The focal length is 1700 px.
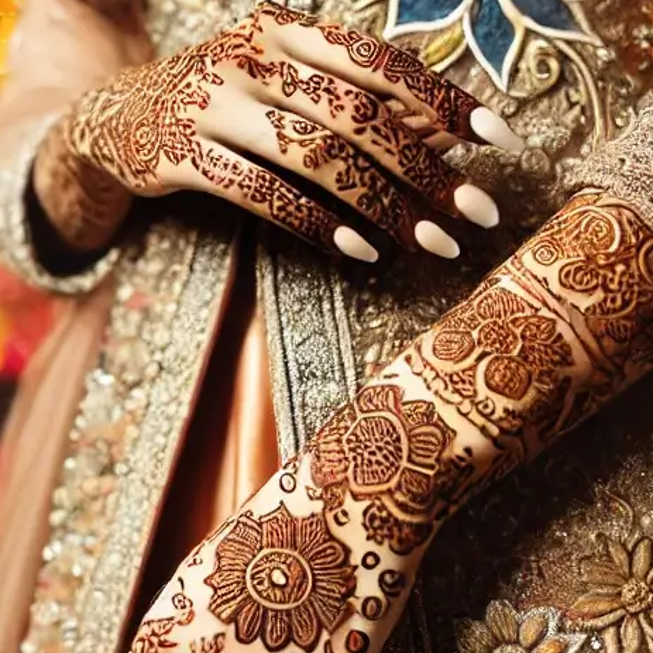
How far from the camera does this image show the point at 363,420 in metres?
0.64

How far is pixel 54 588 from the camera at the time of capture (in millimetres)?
861

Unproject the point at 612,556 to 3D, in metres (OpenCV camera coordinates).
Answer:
(0.12, 0.09, 0.71)

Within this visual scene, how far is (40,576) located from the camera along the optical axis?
88 centimetres

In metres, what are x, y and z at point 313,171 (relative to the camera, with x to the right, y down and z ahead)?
(-0.01, -0.06, 0.68)

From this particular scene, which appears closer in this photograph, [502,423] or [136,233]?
[502,423]

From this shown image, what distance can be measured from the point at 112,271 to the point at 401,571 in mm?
325

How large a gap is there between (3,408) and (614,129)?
4905 millimetres

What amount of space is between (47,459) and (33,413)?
0.19 feet

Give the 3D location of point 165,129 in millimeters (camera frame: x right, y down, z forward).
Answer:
(-70, -86, 734)

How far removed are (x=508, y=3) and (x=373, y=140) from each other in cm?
16

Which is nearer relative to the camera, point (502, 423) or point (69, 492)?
point (502, 423)

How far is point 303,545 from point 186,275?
231 mm

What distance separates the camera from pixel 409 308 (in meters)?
0.77

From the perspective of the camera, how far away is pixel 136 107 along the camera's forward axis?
763 mm

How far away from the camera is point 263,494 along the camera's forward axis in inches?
25.6

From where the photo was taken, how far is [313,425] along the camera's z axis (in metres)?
0.75

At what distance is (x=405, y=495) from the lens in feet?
2.07

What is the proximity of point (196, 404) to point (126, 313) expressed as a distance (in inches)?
3.4

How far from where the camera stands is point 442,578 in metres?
0.72
